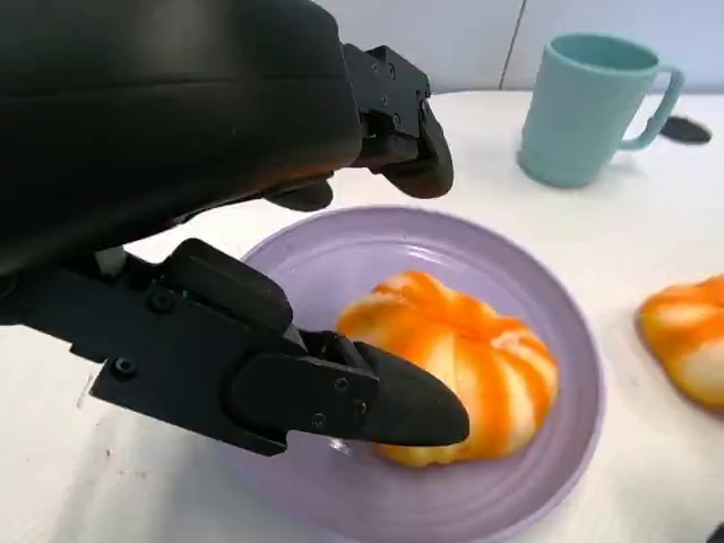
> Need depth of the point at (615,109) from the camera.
Approximately 30.7 cm
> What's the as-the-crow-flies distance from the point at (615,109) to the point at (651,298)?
Approximately 13.6 cm
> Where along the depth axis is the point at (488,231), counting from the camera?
Approximately 27.9 cm
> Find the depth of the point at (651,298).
Approximately 26.8 cm
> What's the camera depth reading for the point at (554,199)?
Approximately 35.7 cm
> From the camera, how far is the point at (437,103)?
Approximately 45.4 cm
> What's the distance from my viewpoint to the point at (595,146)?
Approximately 33.3 cm
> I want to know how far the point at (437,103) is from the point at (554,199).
Approximately 16.9 cm
